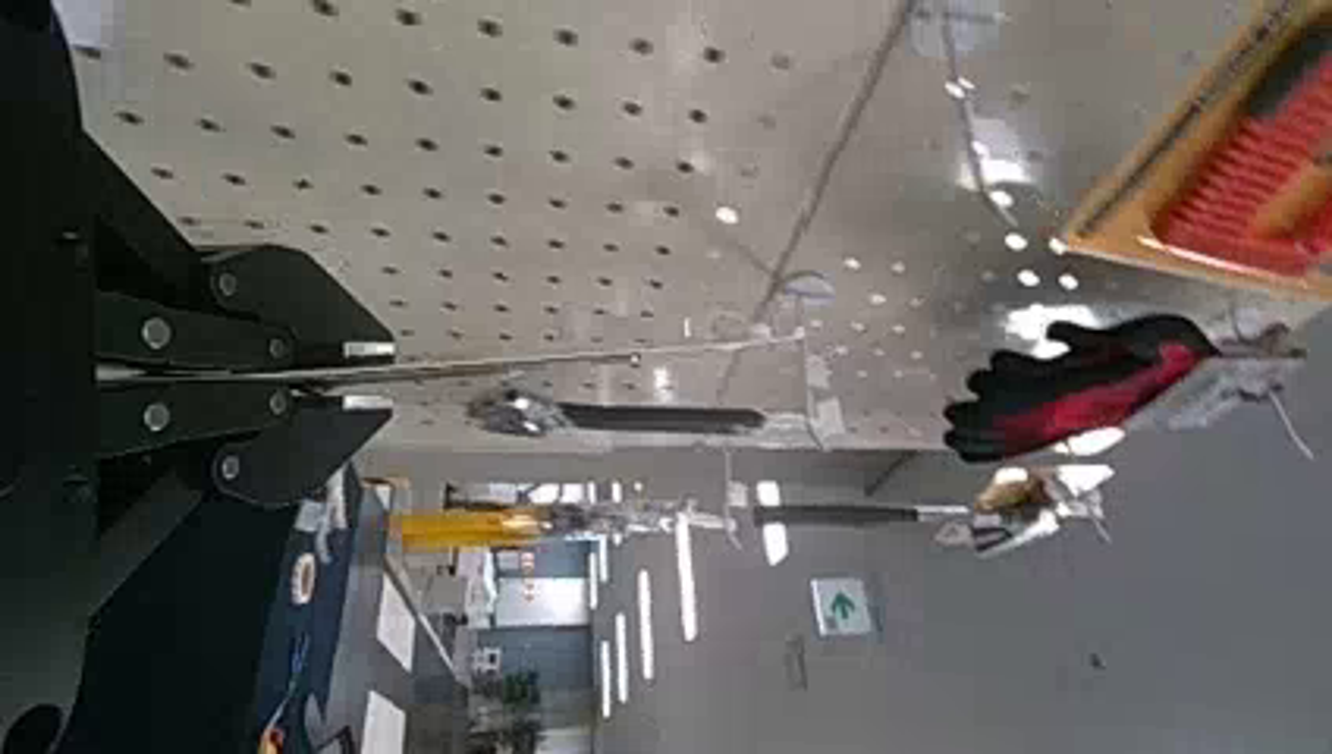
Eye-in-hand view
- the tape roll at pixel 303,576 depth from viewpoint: 1620 millimetres
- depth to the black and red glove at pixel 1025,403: 377 millimetres
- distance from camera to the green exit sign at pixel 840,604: 2838 millimetres
